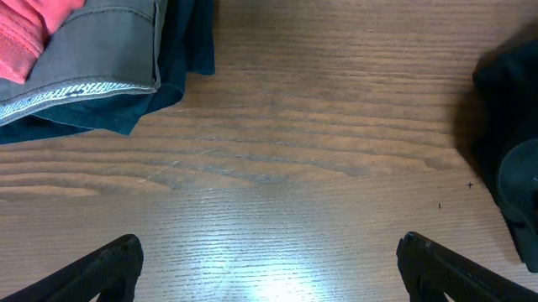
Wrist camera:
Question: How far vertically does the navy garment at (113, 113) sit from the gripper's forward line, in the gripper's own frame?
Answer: About 0.015 m up.

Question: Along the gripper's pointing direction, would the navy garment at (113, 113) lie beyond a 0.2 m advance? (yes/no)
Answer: no

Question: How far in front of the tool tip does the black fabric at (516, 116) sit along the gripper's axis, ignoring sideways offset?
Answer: Close to 0.170 m.

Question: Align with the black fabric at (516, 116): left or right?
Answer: For the black fabric at (516, 116), it's right.

